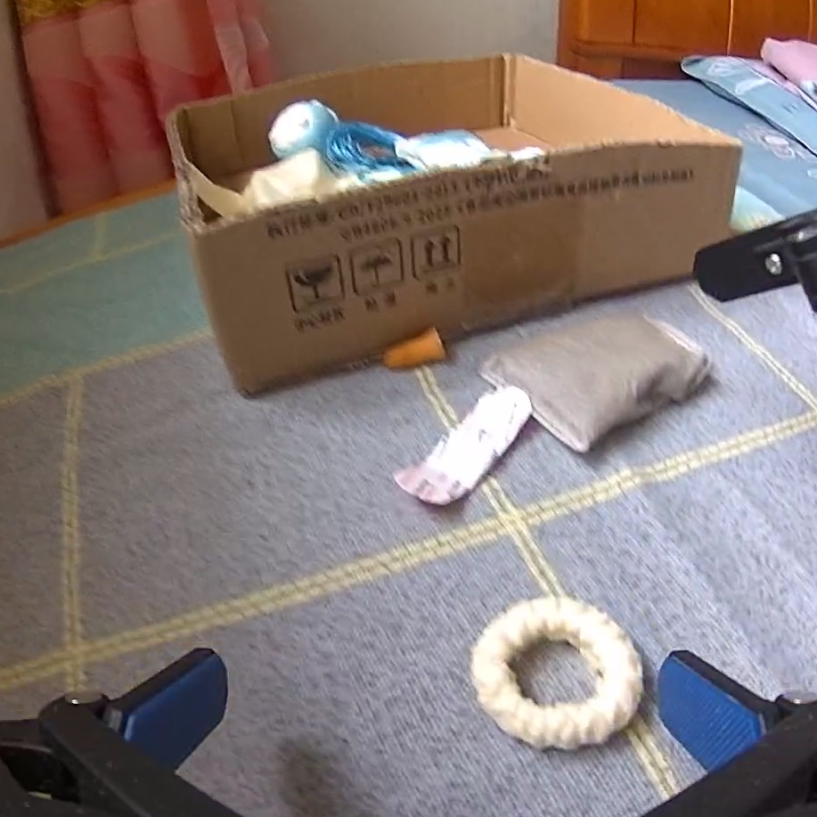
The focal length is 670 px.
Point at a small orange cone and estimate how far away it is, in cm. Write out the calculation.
Pixel: (422, 348)
Opposite edges: (387, 366), (442, 341)
Size in pixels = √((442 - 387)² + (366 - 341)²) = 60 px
True size ≈ 2.4 cm
Depth = focal length · true size / size in pixels = 670 · 2.4 / 60 = 26.8 cm
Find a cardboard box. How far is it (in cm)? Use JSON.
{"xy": [308, 288], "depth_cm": 23.1}
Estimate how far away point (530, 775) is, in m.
0.159
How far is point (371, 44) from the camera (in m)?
1.043
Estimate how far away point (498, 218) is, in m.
0.243
